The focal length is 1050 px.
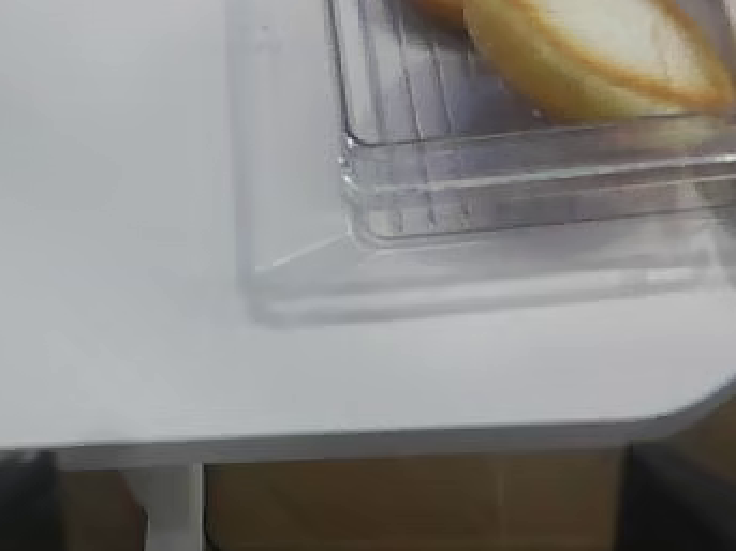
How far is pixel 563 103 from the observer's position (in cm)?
30.5

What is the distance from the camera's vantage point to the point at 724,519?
0.097 m

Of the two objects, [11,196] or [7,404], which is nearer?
[7,404]

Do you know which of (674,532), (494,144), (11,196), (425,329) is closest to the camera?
(674,532)

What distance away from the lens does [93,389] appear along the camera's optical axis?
1.021 feet

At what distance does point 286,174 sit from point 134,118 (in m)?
0.062

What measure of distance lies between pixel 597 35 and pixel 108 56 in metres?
0.182

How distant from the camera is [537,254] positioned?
33.6 centimetres

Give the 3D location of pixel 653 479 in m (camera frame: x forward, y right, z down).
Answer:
(0.107, 0.029, 0.021)

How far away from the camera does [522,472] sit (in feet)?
3.846

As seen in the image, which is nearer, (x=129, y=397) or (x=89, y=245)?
(x=129, y=397)

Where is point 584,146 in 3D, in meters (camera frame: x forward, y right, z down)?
(0.296, 0.060, -0.036)

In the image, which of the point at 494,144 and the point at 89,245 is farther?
the point at 89,245

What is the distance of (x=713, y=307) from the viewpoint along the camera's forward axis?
0.322 meters

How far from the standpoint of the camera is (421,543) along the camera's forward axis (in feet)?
3.699

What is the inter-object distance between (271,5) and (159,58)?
49mm

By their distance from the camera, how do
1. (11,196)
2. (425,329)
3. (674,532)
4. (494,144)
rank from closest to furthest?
(674,532), (494,144), (425,329), (11,196)

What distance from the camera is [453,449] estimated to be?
1.015 feet

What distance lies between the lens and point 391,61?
388 millimetres

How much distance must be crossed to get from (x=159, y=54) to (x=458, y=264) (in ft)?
0.476

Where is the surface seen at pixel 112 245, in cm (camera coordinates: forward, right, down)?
(34.2, -8.4, -1.0)

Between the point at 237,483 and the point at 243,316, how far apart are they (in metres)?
0.877

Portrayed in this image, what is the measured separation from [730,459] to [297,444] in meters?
0.999
